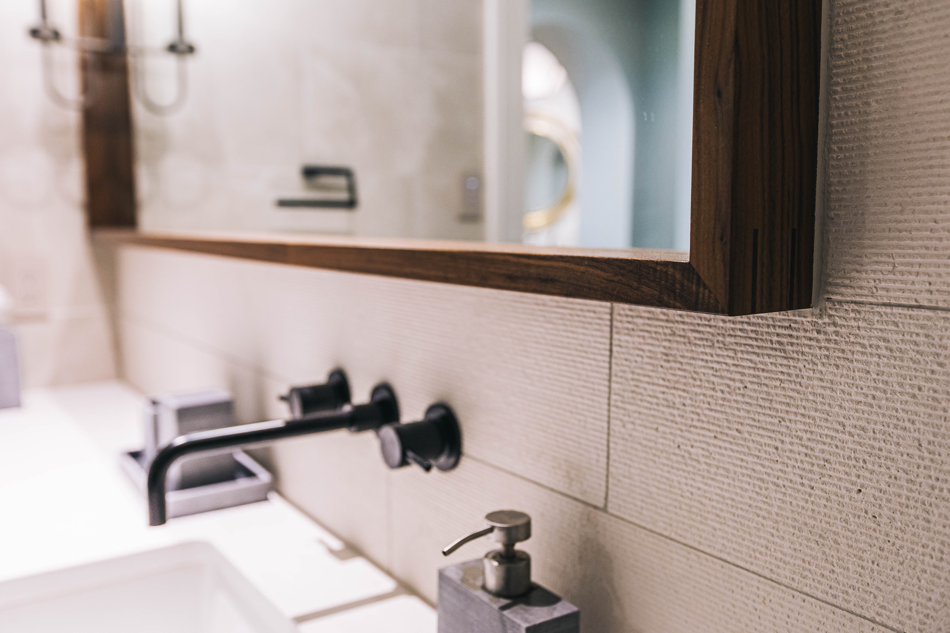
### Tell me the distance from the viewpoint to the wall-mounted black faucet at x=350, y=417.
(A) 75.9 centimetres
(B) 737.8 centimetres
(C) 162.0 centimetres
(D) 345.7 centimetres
A

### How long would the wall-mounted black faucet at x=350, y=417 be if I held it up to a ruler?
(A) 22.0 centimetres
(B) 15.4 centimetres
A

